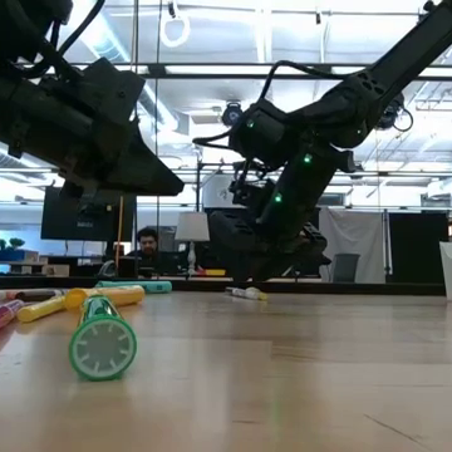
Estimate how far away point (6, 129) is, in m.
0.323
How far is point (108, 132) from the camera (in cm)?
29.1
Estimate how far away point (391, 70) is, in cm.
46.0
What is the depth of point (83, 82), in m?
0.356
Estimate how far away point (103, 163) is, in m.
0.388
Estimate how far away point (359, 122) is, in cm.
45.9
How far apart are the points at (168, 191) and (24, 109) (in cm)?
13.8
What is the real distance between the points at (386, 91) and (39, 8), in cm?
33.9
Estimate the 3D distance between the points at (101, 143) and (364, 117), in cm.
28.6
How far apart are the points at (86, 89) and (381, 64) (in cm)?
31.1
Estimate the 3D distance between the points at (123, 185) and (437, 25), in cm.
37.6
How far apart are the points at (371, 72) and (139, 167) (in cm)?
27.8
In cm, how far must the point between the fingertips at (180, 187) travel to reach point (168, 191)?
1.2
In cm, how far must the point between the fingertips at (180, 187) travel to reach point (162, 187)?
2.3
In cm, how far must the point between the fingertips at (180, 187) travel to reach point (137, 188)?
4.1
